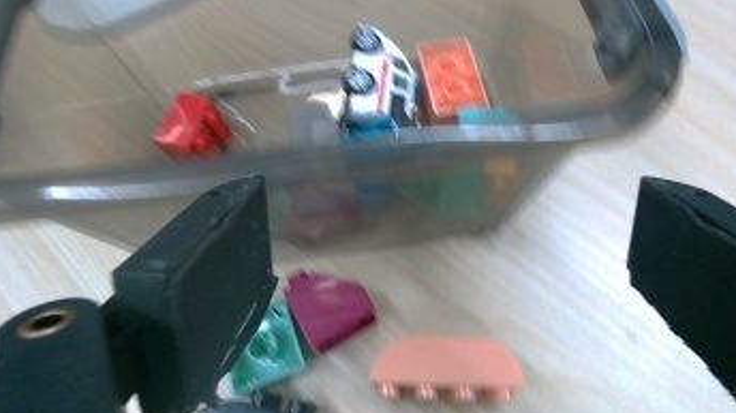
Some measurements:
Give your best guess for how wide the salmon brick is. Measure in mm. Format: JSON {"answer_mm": 26}
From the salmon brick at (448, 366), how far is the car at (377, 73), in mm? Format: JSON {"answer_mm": 147}
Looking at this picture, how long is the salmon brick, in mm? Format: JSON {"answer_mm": 62}
